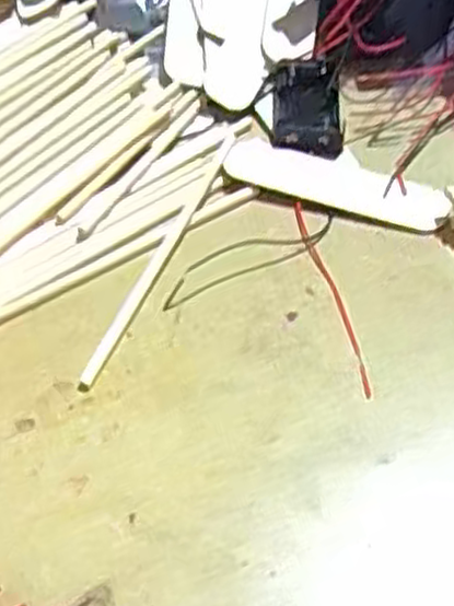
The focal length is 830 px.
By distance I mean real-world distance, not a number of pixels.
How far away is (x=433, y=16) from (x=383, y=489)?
25.3 centimetres

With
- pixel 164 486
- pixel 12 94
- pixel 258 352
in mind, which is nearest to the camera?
pixel 164 486

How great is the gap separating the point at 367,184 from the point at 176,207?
88mm

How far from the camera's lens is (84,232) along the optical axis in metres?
0.372

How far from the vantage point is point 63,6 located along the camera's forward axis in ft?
1.499

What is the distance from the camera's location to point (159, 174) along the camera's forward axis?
399mm

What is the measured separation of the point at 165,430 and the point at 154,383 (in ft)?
0.075

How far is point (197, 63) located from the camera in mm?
433

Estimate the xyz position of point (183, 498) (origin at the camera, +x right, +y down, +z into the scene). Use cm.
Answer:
(-1.5, 6.9, 29.0)

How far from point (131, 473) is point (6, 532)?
0.048m

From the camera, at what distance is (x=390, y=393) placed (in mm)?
315

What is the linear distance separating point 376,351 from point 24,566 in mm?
154

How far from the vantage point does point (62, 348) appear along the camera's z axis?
33.5 cm

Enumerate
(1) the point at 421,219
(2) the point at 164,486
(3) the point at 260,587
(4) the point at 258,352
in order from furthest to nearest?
1. (1) the point at 421,219
2. (4) the point at 258,352
3. (2) the point at 164,486
4. (3) the point at 260,587

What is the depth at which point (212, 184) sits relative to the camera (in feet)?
1.285

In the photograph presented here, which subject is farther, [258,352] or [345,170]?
[345,170]

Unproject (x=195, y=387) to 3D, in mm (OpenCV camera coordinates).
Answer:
(-12, 33, 322)

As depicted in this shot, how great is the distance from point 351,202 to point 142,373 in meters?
0.126

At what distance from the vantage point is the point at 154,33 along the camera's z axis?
0.454 meters

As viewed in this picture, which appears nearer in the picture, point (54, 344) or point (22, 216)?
point (54, 344)

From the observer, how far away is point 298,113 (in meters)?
0.416

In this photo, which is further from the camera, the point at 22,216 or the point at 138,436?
the point at 22,216

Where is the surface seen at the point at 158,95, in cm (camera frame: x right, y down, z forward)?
(-3.5, -10.6, 43.3)
